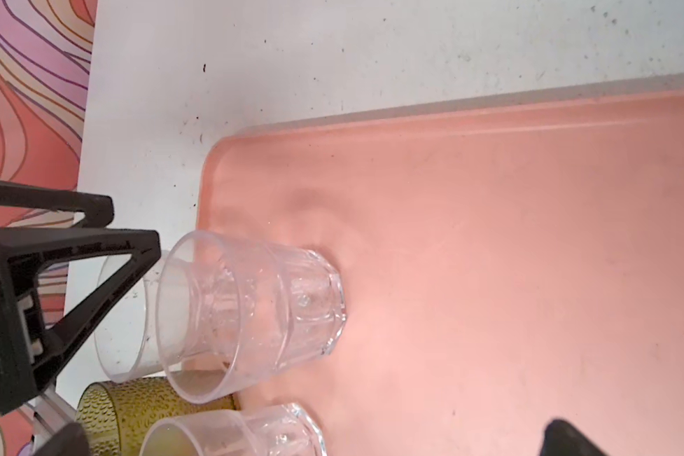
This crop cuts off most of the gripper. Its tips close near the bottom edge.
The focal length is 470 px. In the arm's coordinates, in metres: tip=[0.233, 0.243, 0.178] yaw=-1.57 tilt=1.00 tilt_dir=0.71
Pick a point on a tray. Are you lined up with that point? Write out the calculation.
Tray: pixel (631, 266)
Spot straight below the gripper: (565, 363)
Offset right in the picture ≈ 0.030 m
Offset up in the picture ≈ 0.038 m
Picture right, in the arm's axes = (cos(yaw), sin(yaw)) = (cos(-1.57), sin(-1.57)) = (0.001, -1.000)
Picture up, in the arm's axes = (-sin(yaw), cos(yaw)) = (1.000, 0.001)
Move = offset right × picture right + offset up × picture up = 0.030 × (0.001, -1.000) + 0.038 × (1.000, 0.001) = (0.038, -0.030) m
Goal = tip + move = (0.233, 0.243) + (0.038, -0.030) = (0.271, 0.213) m
Distance to move = √(0.038² + (-0.030)²) = 0.048 m
Lined up (within 0.02 m)? 0.048 ≥ 0.02, so no
